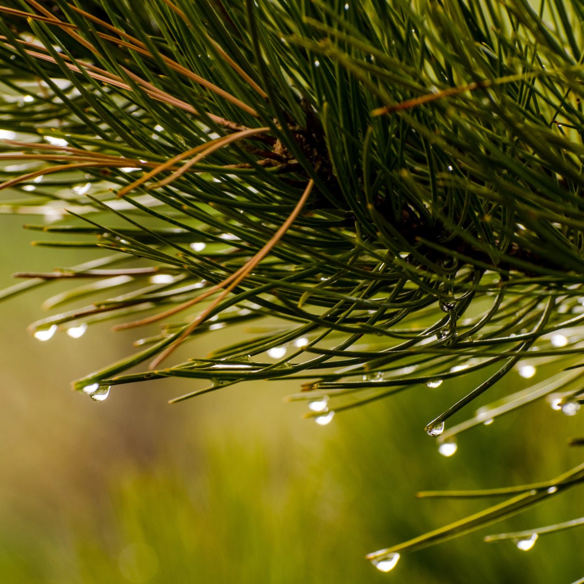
The camera's distance to the brown pine needle at x=237, y=276 comes out to 8.9 in.
